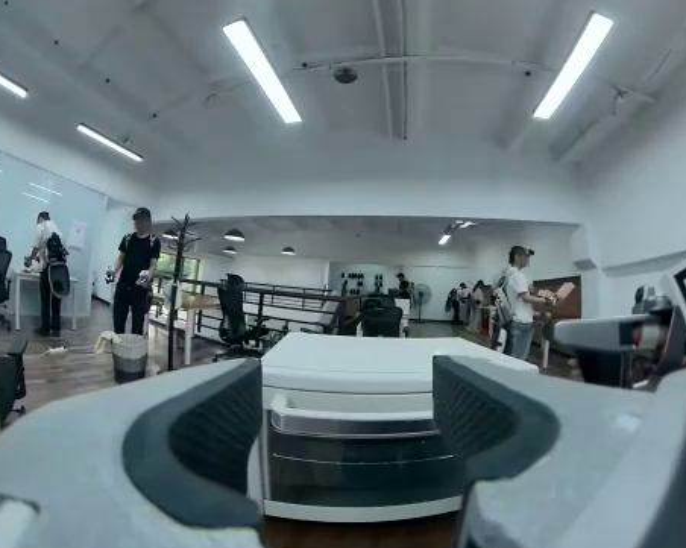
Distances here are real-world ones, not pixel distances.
How far off is the spot at 257,85 from the spot at 304,79? Roughly 0.68 m
For the spot at 196,190 and the spot at 257,85, how much farther from the camera is the first? Roughly 1.48 m
which is nearer, the spot at 304,79 or the spot at 525,239 The spot at 304,79
Check whether the spot at 377,305 lies at a greater depth than the spot at 217,116. Reply YES or NO. NO
Tell me how far into the scene the spot at 474,217 sits, measured from the camera. Roughly 2.73 m
Can you estimate how far the spot at 525,239 is from the spot at 474,217? Roughly 2.28 m
